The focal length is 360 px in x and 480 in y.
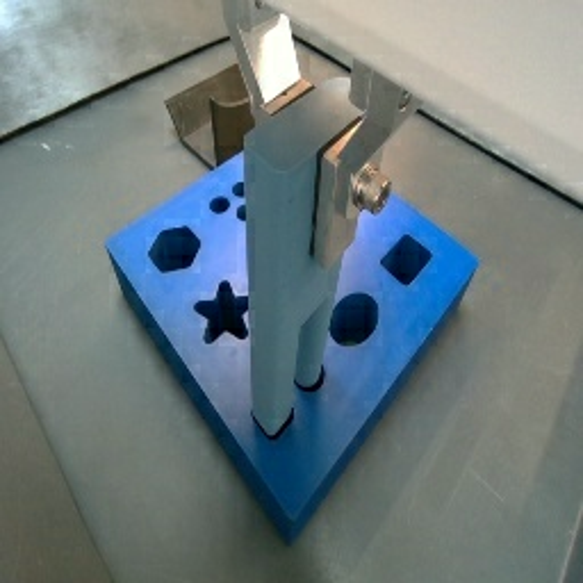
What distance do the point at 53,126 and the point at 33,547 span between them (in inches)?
16.61

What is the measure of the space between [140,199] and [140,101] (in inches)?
6.79

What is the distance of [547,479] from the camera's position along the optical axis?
262mm

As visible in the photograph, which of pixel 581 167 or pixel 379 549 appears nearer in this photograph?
pixel 581 167

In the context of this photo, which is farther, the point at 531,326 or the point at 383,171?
the point at 383,171

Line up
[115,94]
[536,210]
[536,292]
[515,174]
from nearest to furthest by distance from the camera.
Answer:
1. [536,292]
2. [536,210]
3. [515,174]
4. [115,94]

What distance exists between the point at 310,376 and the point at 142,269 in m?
0.153

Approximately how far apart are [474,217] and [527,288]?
3.33 inches

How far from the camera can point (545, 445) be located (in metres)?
0.276

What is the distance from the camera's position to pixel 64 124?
0.477m

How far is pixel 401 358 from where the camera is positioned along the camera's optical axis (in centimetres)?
25.2

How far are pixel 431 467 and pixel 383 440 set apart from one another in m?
0.037

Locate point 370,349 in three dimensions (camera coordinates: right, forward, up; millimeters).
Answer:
(61, 255, -30)

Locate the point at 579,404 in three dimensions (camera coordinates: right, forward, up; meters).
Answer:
(0.245, 0.294, -0.069)

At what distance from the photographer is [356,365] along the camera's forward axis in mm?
249

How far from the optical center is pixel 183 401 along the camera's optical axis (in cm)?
28.3

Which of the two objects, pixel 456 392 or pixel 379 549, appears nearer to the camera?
pixel 379 549

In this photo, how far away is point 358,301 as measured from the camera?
286 mm

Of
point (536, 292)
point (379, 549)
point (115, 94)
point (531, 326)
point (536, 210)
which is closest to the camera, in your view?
point (379, 549)

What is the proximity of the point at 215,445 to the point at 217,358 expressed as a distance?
55mm

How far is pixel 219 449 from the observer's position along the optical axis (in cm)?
26.5

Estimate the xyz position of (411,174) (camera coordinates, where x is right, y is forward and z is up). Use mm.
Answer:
(158, 445, 113)

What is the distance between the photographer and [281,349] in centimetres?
16.9
